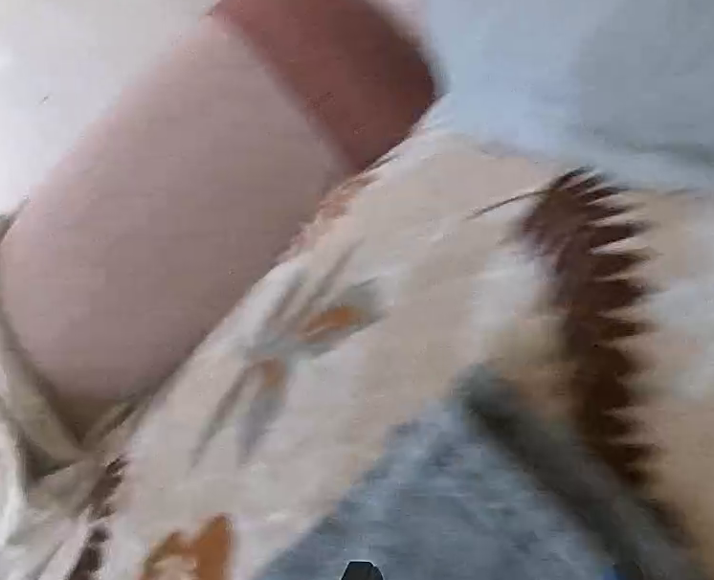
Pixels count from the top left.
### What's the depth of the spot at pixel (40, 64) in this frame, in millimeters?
approx. 646 millimeters

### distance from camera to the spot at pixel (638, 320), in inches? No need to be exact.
approx. 8 inches

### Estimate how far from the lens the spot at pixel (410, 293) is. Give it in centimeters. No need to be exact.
approx. 32 centimeters

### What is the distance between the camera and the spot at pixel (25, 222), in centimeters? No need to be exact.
approx. 52 centimeters

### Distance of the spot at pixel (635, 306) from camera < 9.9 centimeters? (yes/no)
no

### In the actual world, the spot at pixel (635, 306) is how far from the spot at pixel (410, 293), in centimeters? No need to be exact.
approx. 13 centimeters

